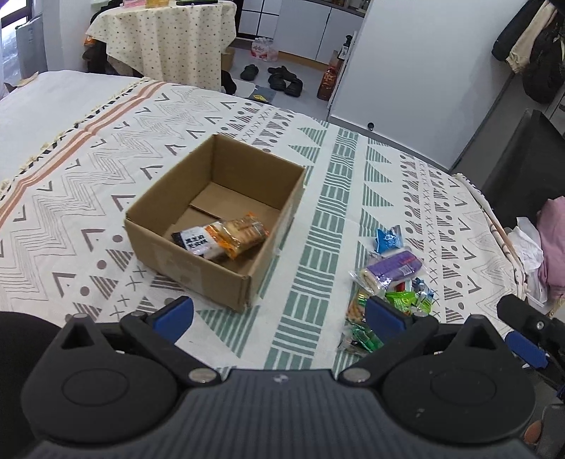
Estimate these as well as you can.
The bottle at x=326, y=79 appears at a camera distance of 165 cm.
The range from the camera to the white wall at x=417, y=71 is 112 cm.
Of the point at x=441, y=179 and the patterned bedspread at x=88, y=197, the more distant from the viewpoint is the point at x=441, y=179.
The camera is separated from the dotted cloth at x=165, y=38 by 64 cm.
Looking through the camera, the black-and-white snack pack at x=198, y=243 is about 31 cm away.
